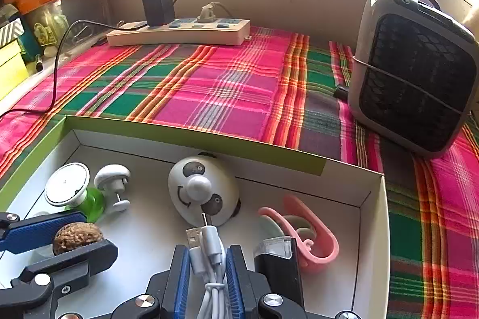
Question: What does the white panda-shaped gadget @ [201, 184] measure across?
Options: 5.6 in | 0.7 in | 2.9 in | 1.5 in
Answer: 1.5 in

Question: What depth would a depth sensor at the camera report for the pink clip @ [327, 244]?
Options: 10.1 in | 22.1 in | 4.6 in
Answer: 4.6 in

Question: From where this photo was taken, how far away is the white panda-shaped gadget @ [201, 184]?
Options: 1.2 in | 2.6 in | 5.4 in | 11.2 in
Answer: 5.4 in

